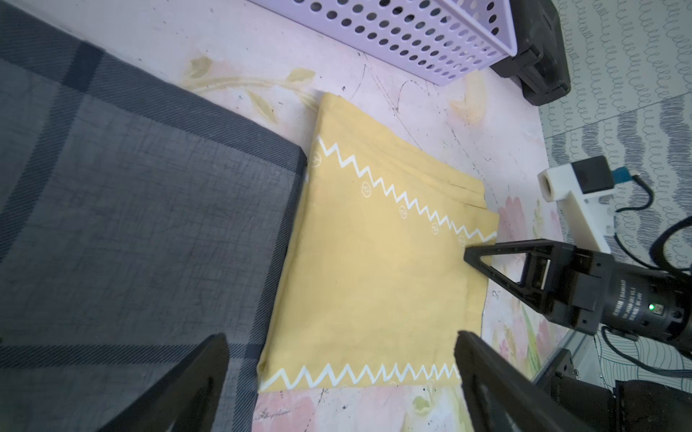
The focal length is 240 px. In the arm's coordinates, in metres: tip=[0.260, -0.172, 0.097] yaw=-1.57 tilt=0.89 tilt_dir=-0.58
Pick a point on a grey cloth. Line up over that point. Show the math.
Grey cloth: at (150, 189)
Going straight down, the gripper lands at: (283, 322)
Gap right in the picture ≈ -0.074 m
Gap up in the picture ≈ 0.065 m
Picture right, in the arm's axes = (cos(yaw), sin(yaw)) = (cos(-1.57), sin(-1.57)) = (0.001, -1.000)
Picture up, in the arm's axes = (-sin(yaw), cos(yaw)) = (1.000, 0.001)
Move = gap right × picture right + gap up × picture up = -0.074 × (0.001, -1.000) + 0.065 × (1.000, 0.001) = (0.065, 0.074) m
Goal = tip + move = (0.260, -0.172) + (0.065, 0.074) = (0.325, -0.098) m
Distance to move = √(0.065² + 0.074²) = 0.098 m
Already lined up (within 0.02 m)? 0.098 ≥ 0.02, so no
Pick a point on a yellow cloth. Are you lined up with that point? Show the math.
Yellow cloth: at (380, 290)
Going straight down, the gripper lands at: (283, 322)
Gap right in the picture ≈ 0.083 m
Gap up in the picture ≈ 0.014 m
Picture right, in the arm's axes = (cos(yaw), sin(yaw)) = (cos(-1.57), sin(-1.57)) = (0.001, -1.000)
Picture up, in the arm's axes = (-sin(yaw), cos(yaw)) = (1.000, 0.001)
Move = gap right × picture right + gap up × picture up = 0.083 × (0.001, -1.000) + 0.014 × (1.000, 0.001) = (0.014, -0.083) m
Goal = tip + move = (0.260, -0.172) + (0.014, -0.083) = (0.274, -0.255) m
Distance to move = √(0.014² + (-0.083)²) = 0.084 m
Lined up (within 0.02 m)? 0.084 ≥ 0.02, so no
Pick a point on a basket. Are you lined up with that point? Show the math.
Basket: at (440, 39)
Going straight down, the gripper lands at: (283, 322)
Gap right in the picture ≈ 0.124 m
Gap up in the picture ≈ 0.230 m
Picture right, in the arm's axes = (cos(yaw), sin(yaw)) = (cos(-1.57), sin(-1.57)) = (0.001, -1.000)
Picture up, in the arm's axes = (-sin(yaw), cos(yaw)) = (1.000, 0.001)
Move = gap right × picture right + gap up × picture up = 0.124 × (0.001, -1.000) + 0.230 × (1.000, 0.001) = (0.230, -0.124) m
Goal = tip + move = (0.260, -0.172) + (0.230, -0.124) = (0.490, -0.296) m
Distance to move = √(0.230² + (-0.124)²) = 0.261 m
Lined up (within 0.02 m)? 0.261 ≥ 0.02, so no
